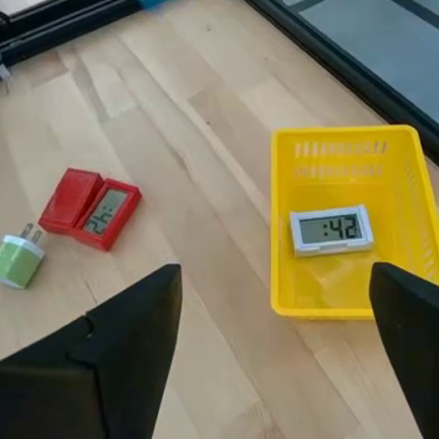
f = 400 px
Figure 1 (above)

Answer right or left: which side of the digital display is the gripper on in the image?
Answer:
Right
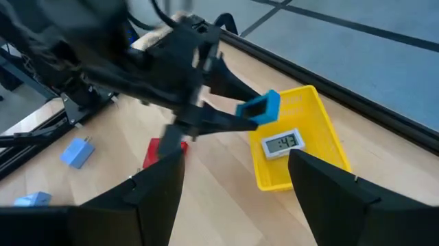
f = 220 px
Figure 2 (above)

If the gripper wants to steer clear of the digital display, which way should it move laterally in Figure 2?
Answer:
Left
